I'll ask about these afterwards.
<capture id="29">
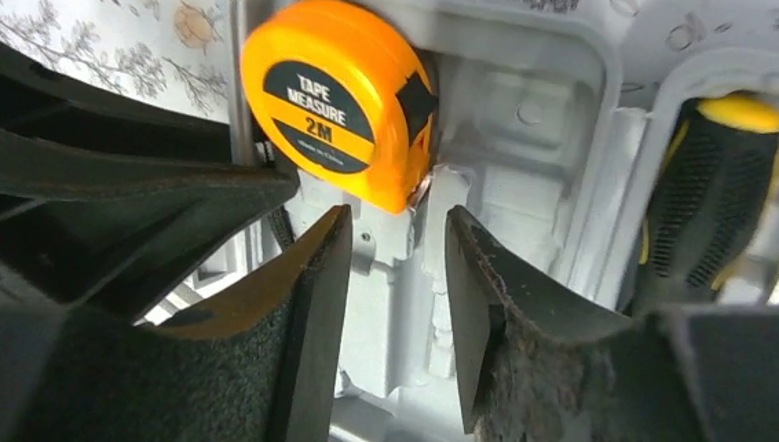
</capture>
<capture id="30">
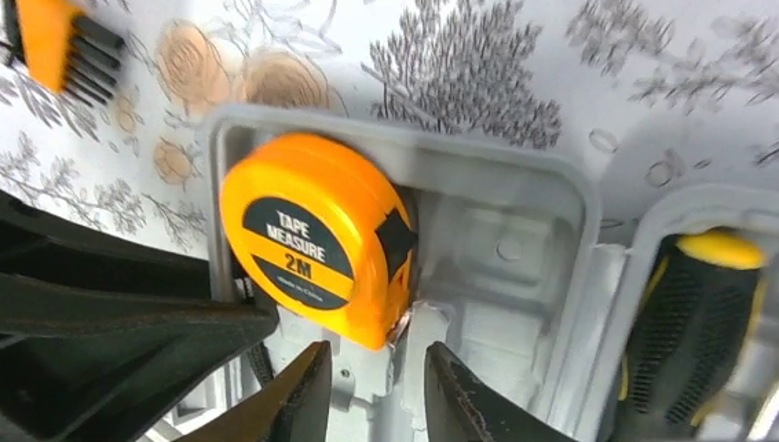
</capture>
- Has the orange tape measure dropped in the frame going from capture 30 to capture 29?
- No.
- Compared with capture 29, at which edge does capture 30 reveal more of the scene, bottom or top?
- Top.
